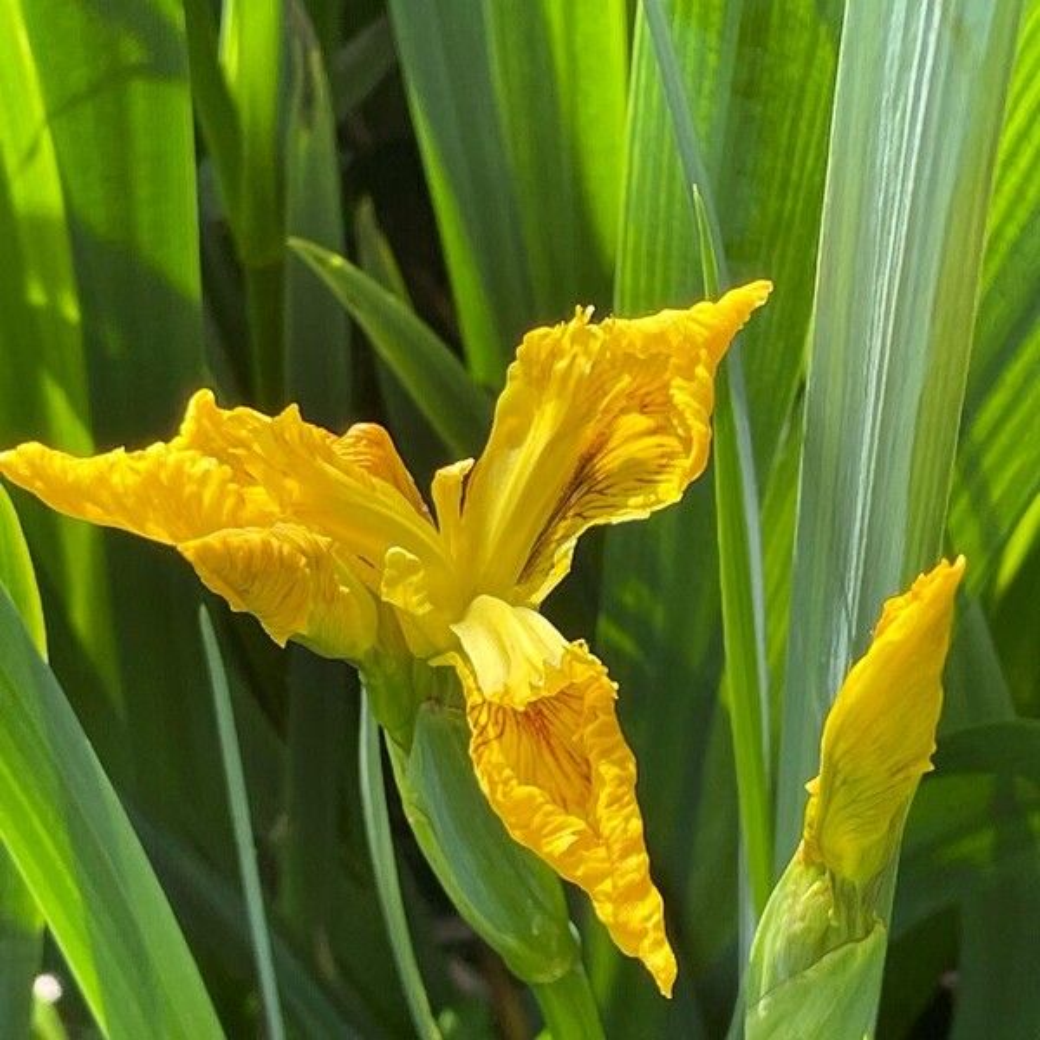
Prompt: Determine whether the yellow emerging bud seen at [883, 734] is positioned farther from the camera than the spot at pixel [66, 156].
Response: no

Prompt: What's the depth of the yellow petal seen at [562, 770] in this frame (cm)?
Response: 36.5cm

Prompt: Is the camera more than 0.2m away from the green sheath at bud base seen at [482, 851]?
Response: yes

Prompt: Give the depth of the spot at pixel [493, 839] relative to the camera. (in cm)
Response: 39.1cm

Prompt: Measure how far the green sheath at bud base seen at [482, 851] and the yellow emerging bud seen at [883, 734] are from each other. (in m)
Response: 0.075m

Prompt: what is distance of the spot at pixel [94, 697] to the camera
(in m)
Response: 0.540m

